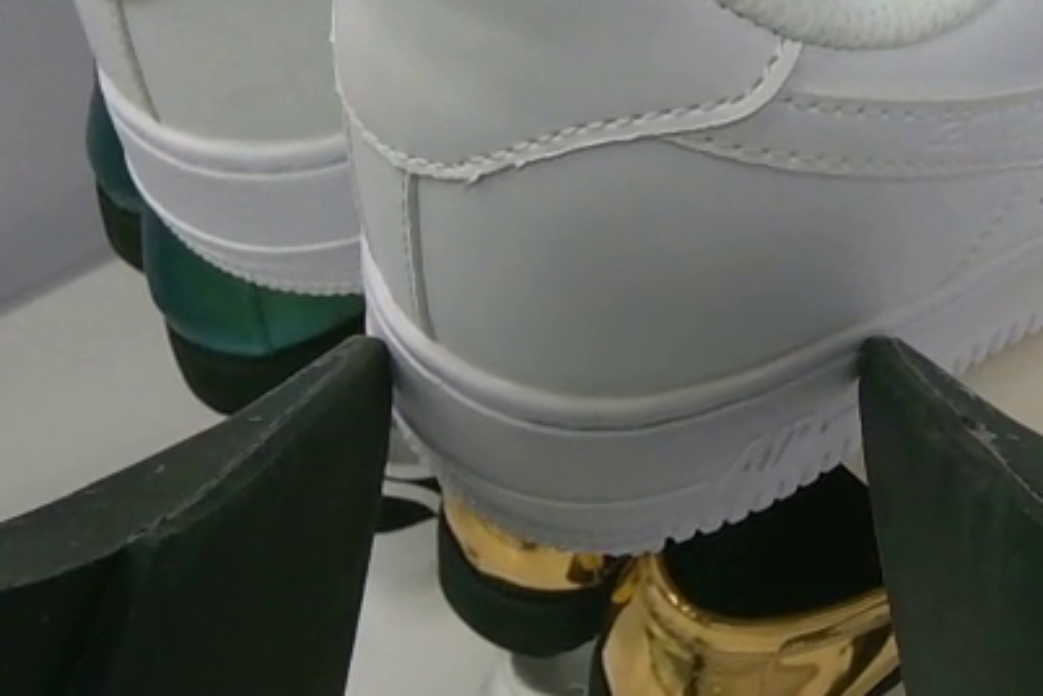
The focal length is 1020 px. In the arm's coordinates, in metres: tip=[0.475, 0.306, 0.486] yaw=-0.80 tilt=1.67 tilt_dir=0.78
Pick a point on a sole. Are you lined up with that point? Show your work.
Sole: at (673, 466)
Going straight down, the gripper lands at: (628, 359)
Gap right in the picture ≈ 0.007 m
Gap up in the picture ≈ -0.016 m
Picture right, in the arm's axes = (cos(yaw), sin(yaw)) = (cos(-0.80), sin(-0.80)) = (0.697, -0.717)
Picture up, in the arm's axes = (-sin(yaw), cos(yaw)) = (0.717, 0.697)
Move = gap right × picture right + gap up × picture up = 0.007 × (0.697, -0.717) + (-0.016) × (0.717, 0.697) = (-0.007, -0.016) m
Target = tip + move = (0.475, 0.306) + (-0.007, -0.016) = (0.468, 0.290) m
Length of the move = √((-0.007)² + (-0.016)²) = 0.017 m
Lined up (within 0.02 m)? 0.017 < 0.02, so yes
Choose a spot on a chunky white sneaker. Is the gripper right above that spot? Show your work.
Chunky white sneaker: at (673, 159)
Going straight down, the gripper lands at: (628, 359)
Gap right in the picture ≈ 0.002 m
Gap up in the picture ≈ -0.011 m (measured in the arm's xy plane; from this camera angle, the point appears above the landing spot)
Picture right, in the arm's axes = (cos(yaw), sin(yaw)) = (cos(-0.80), sin(-0.80)) = (0.697, -0.717)
Picture up, in the arm's axes = (-sin(yaw), cos(yaw)) = (0.717, 0.697)
Move = gap right × picture right + gap up × picture up = 0.002 × (0.697, -0.717) + (-0.011) × (0.717, 0.697) = (-0.006, -0.009) m
Target = tip + move = (0.475, 0.306) + (-0.006, -0.009) = (0.469, 0.297) m
Length of the move = √((-0.006)² + (-0.009)²) = 0.011 m
Lined up (within 0.02 m)? 0.011 < 0.02, so yes
